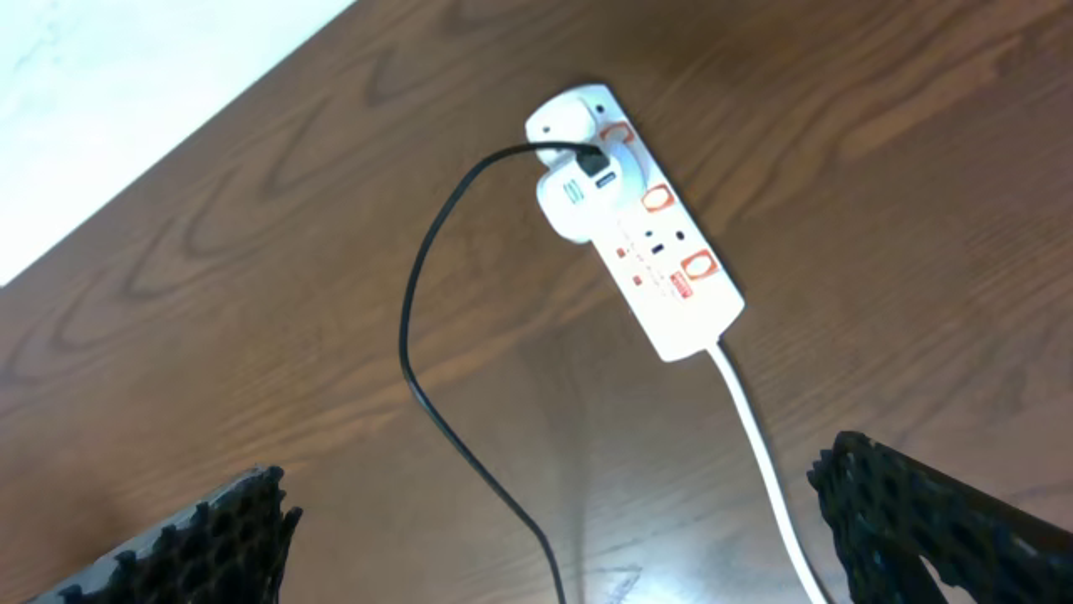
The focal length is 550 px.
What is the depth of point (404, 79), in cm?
46.4
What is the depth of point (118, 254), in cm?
55.6
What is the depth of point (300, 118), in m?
0.50
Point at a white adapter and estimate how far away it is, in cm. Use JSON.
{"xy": [616, 208], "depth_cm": 35.6}
